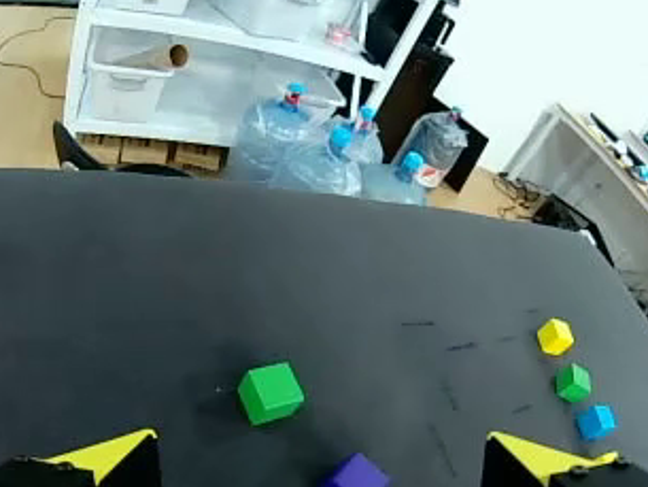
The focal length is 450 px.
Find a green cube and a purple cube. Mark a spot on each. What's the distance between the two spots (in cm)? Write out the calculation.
Green cube: at (268, 392), depth ≈ 28.0 cm
Purple cube: at (357, 483), depth ≈ 25.9 cm
Gap across the image ≈ 8.0 cm
Depth gap = 28.0 − 25.9 = 2.1 cm
Distance = √(gap across the image² + depth gap²) = √(8.0² + 2.1²) = 8.3 cm
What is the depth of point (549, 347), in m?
0.486
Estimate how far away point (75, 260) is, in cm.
31.4
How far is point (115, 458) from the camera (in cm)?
8.2
